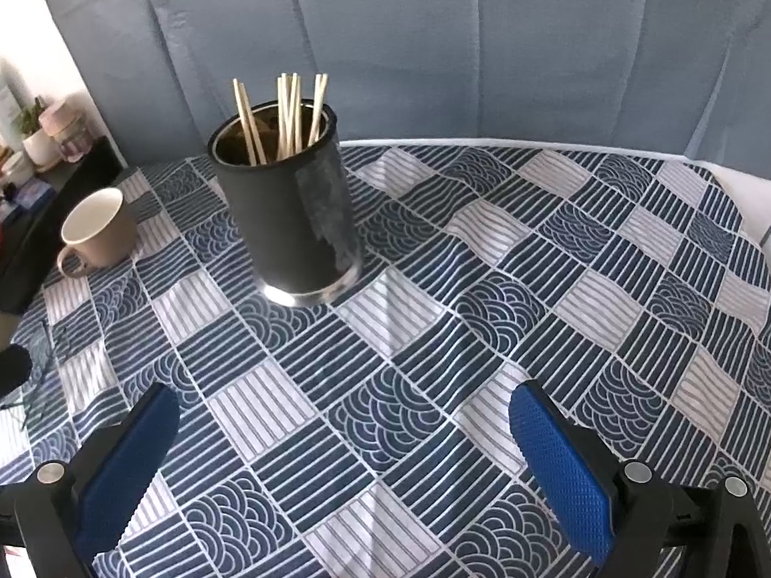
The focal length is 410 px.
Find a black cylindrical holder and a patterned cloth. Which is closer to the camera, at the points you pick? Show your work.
Black cylindrical holder: at (293, 214), depth ≈ 32.0 cm
Patterned cloth: at (345, 494), depth ≈ 28.0 cm
Depths: 28.0 < 32.0
Closer to the camera: patterned cloth
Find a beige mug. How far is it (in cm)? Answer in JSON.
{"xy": [99, 232], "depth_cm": 43.2}
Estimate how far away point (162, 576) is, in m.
0.244
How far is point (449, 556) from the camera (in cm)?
23.5
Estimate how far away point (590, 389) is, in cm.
29.4
